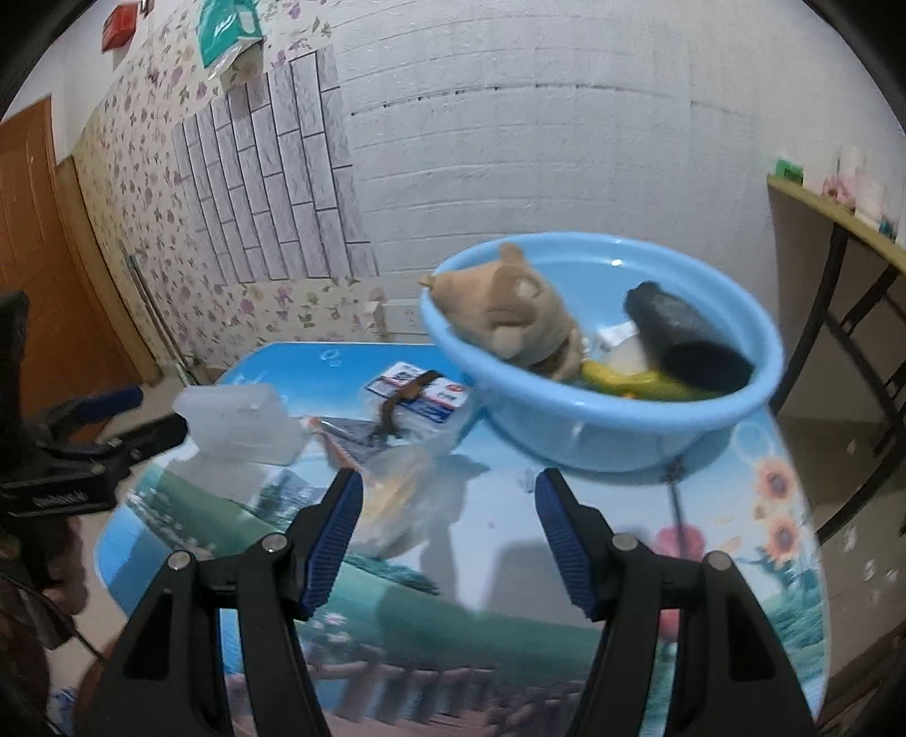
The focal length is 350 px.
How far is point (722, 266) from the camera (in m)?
0.541
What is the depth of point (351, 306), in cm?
88.9
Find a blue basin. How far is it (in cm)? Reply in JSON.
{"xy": [548, 426], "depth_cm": 17.2}
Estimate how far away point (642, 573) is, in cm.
5.7
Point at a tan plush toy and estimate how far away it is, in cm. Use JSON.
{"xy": [501, 305], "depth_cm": 13.8}
